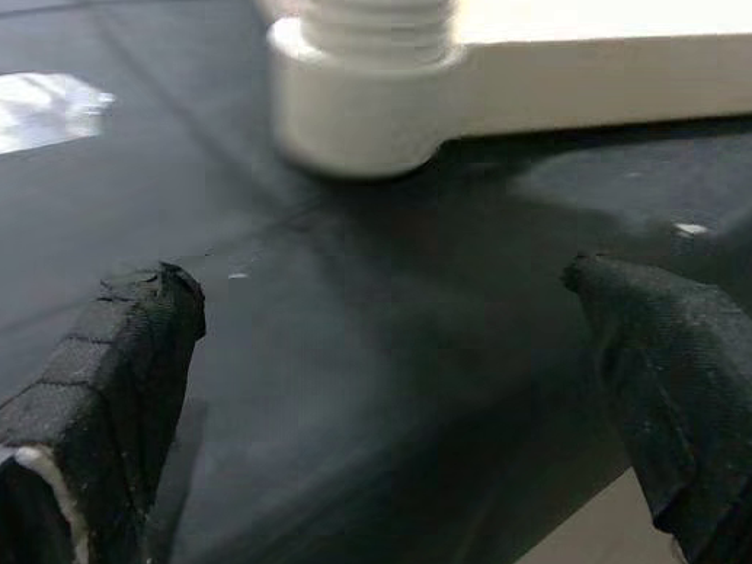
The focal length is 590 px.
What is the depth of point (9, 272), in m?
0.137
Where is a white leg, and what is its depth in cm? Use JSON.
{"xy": [365, 58], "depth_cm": 15.9}
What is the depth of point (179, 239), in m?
0.153
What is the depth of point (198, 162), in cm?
18.1
